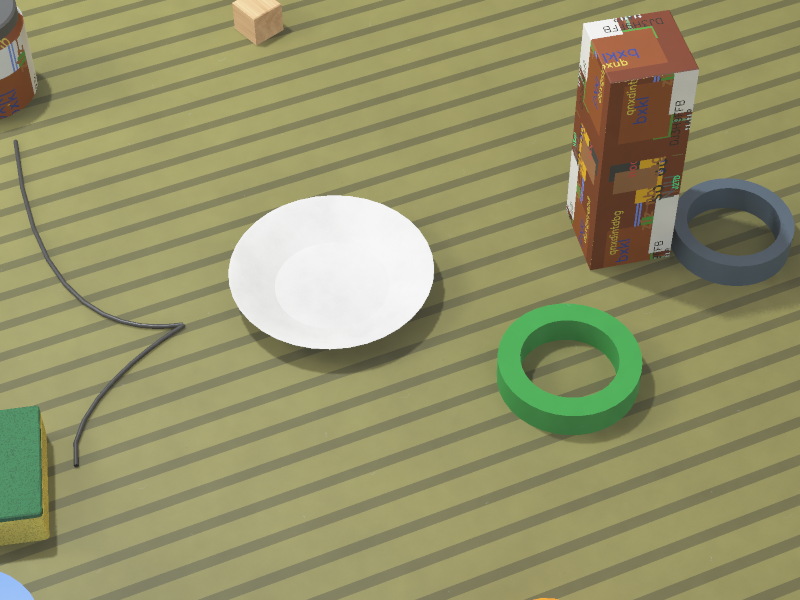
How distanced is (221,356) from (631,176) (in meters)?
0.35

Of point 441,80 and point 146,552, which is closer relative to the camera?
point 146,552

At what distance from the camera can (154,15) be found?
1645mm

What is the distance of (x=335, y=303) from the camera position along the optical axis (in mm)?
1405

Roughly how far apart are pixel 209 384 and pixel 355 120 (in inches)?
12.37

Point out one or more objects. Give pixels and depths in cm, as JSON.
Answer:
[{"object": "box", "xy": [630, 137], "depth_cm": 132.3}]

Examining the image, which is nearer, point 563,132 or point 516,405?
point 516,405

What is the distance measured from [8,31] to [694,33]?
620 millimetres

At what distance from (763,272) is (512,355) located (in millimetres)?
228

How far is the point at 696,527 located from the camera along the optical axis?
126.8 cm

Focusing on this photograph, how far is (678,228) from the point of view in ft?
4.69

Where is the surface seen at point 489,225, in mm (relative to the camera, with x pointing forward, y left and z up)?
(1465, -75, 62)

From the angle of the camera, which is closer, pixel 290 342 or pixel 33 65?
pixel 290 342

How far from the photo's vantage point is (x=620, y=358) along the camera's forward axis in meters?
1.34

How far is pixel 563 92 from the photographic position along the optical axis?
157.1 centimetres

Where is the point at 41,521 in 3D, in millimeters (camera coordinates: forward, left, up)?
(1247, 255, -158)

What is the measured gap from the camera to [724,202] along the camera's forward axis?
1.47 meters

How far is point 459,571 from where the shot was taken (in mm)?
1246
